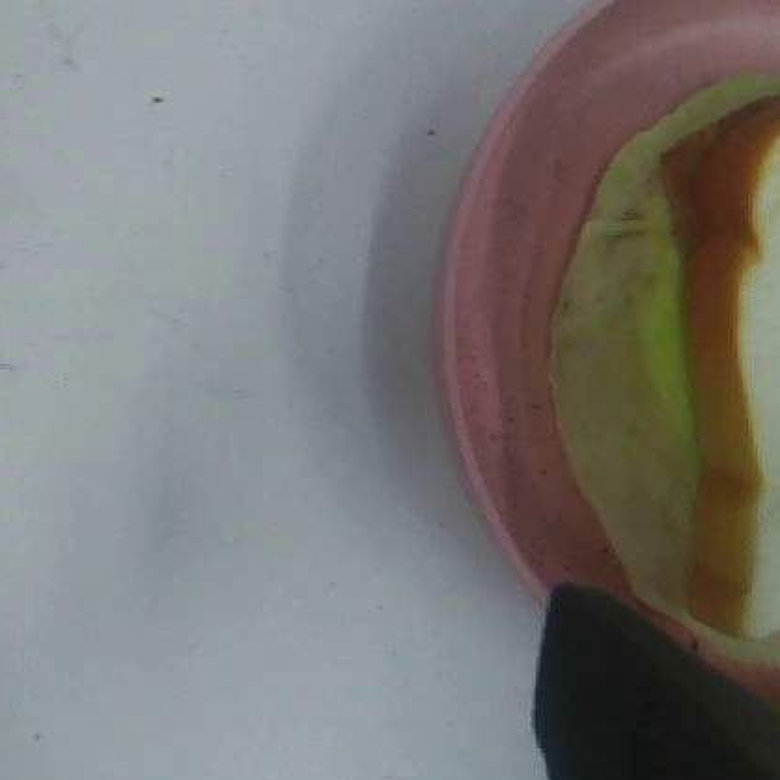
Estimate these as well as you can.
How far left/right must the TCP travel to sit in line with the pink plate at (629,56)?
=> 10.2 cm right
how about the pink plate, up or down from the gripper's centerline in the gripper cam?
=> up
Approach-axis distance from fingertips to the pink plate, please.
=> 16.6 cm
